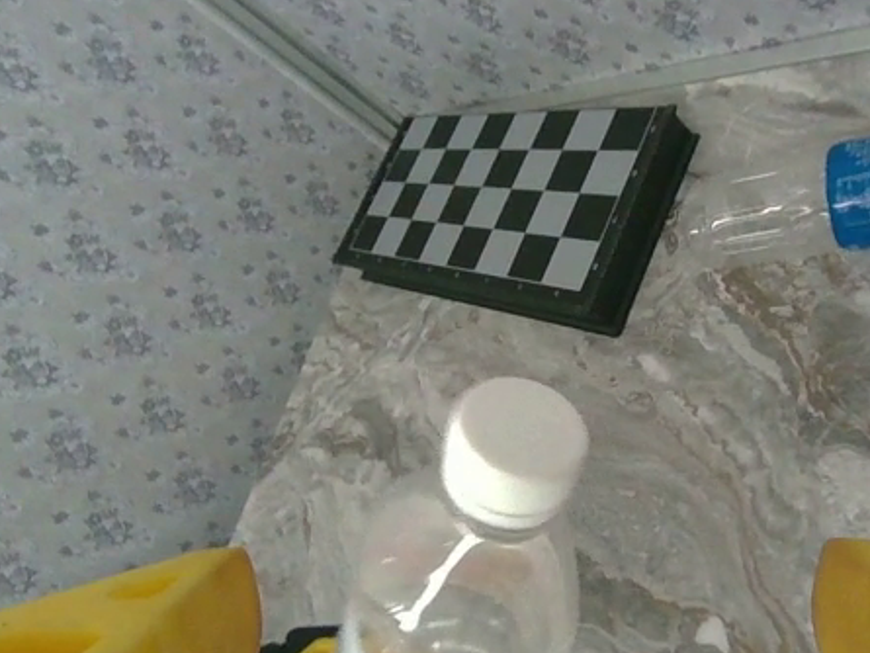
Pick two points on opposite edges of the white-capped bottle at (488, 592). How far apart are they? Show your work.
True size: about 6.1 cm
Edge pixels: (362, 555), (576, 619)
Size in the image = sqrt((576 - 362)^2 + (619 - 555)^2) = 223 px
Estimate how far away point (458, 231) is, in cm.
68.3
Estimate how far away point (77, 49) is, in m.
0.702
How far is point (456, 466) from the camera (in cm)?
16.8
